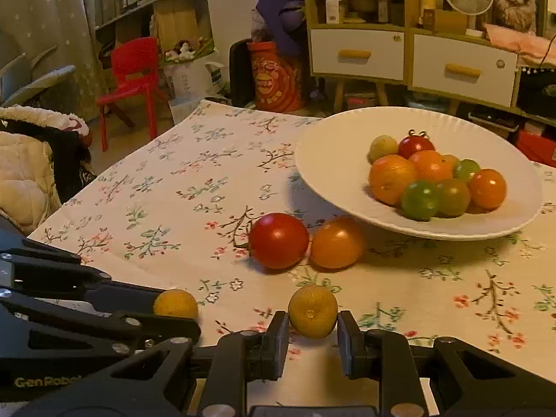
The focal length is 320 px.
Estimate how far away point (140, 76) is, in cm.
130.3
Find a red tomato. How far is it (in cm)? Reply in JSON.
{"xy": [278, 239], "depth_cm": 20.0}
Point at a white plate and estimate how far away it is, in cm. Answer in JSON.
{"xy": [340, 150], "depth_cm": 27.7}
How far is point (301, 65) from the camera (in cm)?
123.8
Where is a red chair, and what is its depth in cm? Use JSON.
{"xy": [132, 77], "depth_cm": 130.0}
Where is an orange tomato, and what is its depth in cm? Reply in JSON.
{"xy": [336, 242], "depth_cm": 19.9}
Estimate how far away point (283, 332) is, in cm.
12.1
